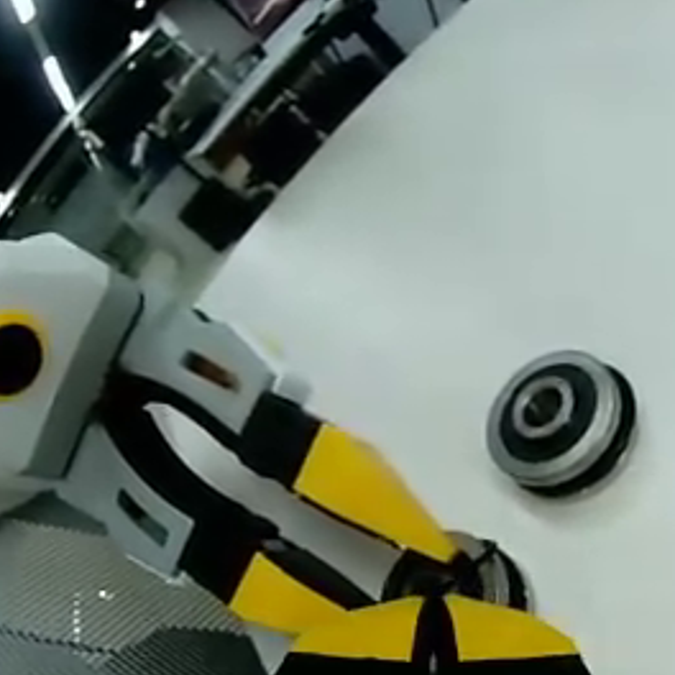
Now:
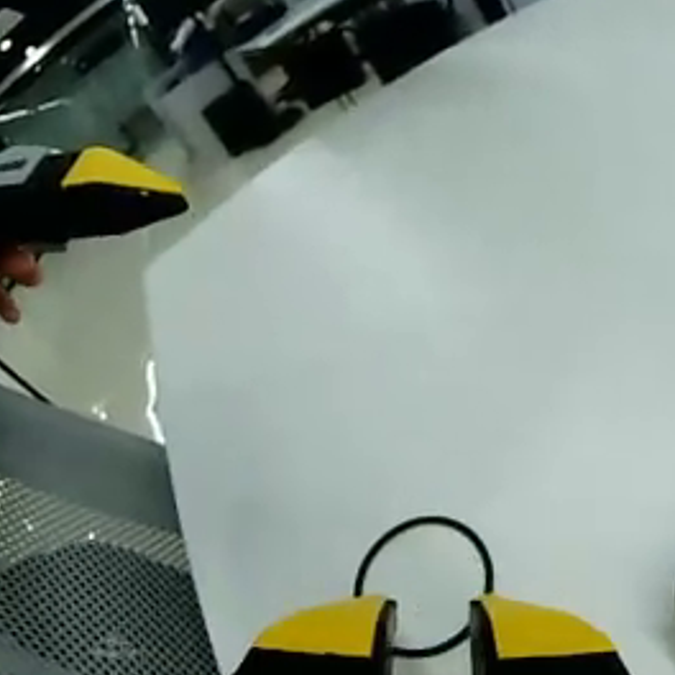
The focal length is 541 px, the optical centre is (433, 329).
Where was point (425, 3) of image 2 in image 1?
[357, 57]
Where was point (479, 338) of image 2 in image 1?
[381, 327]
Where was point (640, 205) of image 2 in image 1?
[485, 194]
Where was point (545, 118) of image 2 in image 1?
[425, 147]
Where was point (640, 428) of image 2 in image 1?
[483, 350]
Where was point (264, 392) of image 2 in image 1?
hidden
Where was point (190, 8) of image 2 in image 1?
[141, 121]
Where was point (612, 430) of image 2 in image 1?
[464, 358]
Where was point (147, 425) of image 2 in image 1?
hidden
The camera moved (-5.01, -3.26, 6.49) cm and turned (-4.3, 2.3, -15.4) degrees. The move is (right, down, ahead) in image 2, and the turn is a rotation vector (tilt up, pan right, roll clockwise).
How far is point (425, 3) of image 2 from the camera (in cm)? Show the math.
In image 1: (357, 57)
Lens distortion: too large to triangulate
Estimated depth ≈ 229.3 cm
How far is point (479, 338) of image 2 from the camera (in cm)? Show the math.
In image 1: (381, 327)
Lens distortion: small
Without the rotation = (381, 327) rotated by (4.3, -2.3, 15.4) degrees = (367, 270)
Parallax in x = 367 − 479 = -112 px
Pixels from centre = 367 − 433 = -66 px
Depth = (focal length × move right − pixels from centre × move ahead) ÷ parallax = (541 × (-5.01) − (-66) × 6.49) ÷ (-112) = (-2710.41 − (-428.34)) ÷ (-112) = -2282.07 ÷ (-112) = 20.4 cm
